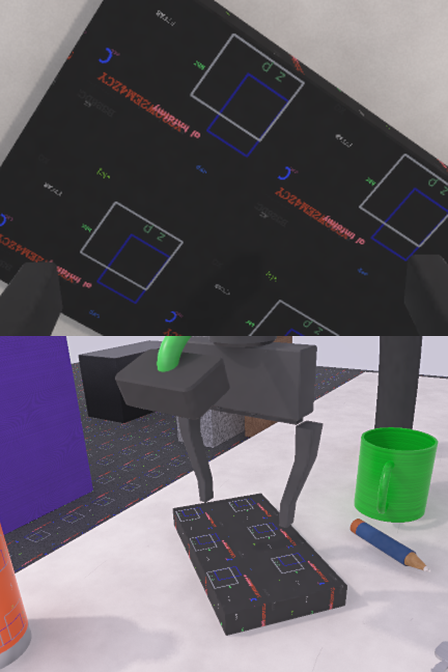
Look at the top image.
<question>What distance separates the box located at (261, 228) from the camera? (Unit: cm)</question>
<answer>approx. 20.9 cm</answer>
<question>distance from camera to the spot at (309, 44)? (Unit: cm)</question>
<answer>approx. 21.0 cm</answer>
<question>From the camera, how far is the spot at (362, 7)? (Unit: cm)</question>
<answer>approx. 20.5 cm</answer>
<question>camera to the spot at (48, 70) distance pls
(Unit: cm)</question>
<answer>approx. 21.3 cm</answer>
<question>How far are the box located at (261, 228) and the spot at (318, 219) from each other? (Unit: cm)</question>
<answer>approx. 2.0 cm</answer>
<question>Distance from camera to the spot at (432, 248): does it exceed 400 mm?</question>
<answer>no</answer>
